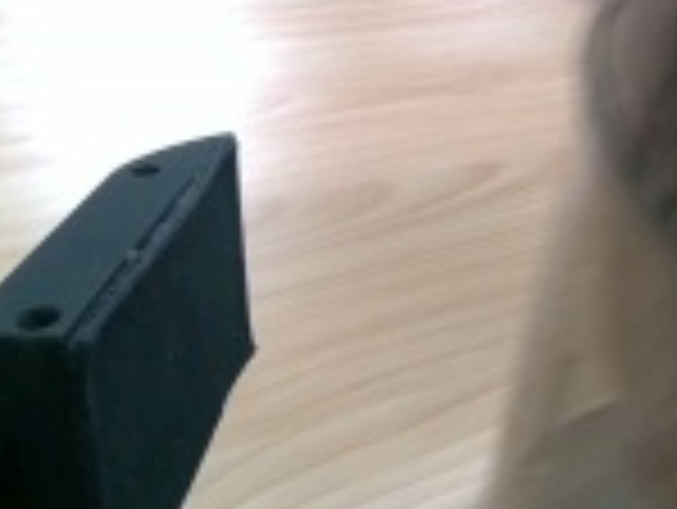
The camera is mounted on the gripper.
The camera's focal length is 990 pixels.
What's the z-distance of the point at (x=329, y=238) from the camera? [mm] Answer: 357 mm
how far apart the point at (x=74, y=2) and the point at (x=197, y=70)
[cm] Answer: 7.1 cm
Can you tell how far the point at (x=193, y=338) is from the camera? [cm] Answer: 8.8 cm
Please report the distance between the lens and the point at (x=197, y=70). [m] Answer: 0.421 m
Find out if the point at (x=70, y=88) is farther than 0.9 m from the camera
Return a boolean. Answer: false
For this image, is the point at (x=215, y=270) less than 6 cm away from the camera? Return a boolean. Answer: false
